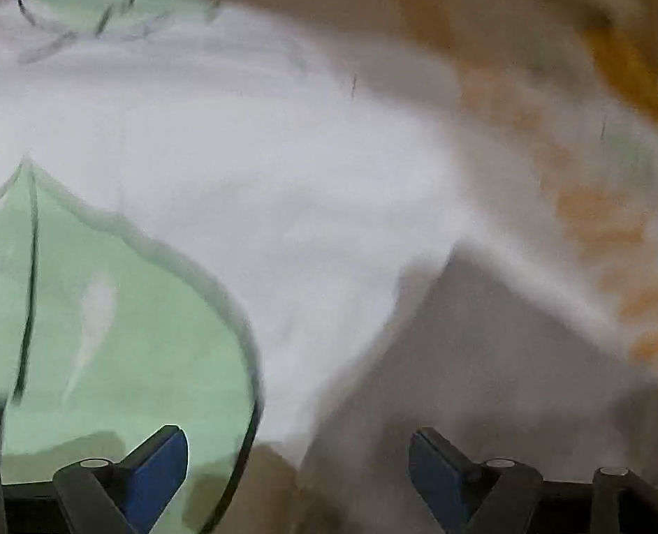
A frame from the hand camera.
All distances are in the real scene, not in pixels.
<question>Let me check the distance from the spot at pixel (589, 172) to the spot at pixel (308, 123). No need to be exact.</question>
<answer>About 12 inches.</answer>
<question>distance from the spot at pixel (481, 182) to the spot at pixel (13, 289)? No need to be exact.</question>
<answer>About 13 inches.</answer>
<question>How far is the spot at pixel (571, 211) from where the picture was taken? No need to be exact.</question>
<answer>About 16 inches.</answer>
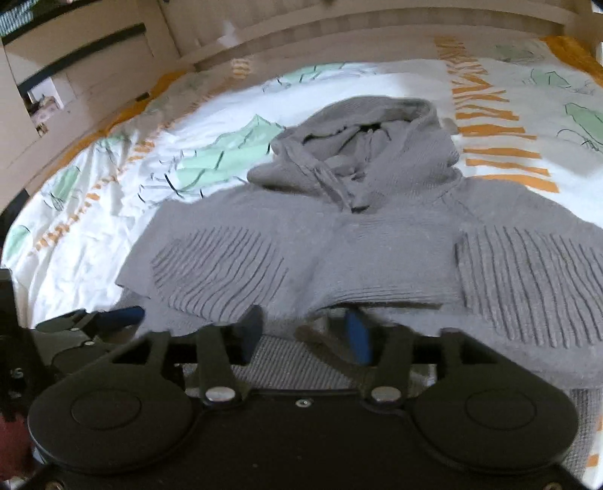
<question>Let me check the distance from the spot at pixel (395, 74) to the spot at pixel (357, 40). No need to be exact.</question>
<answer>About 21 inches.</answer>
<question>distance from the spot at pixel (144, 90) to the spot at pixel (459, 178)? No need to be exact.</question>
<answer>About 54 inches.</answer>
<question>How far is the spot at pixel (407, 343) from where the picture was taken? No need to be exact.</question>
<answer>About 3 inches.</answer>
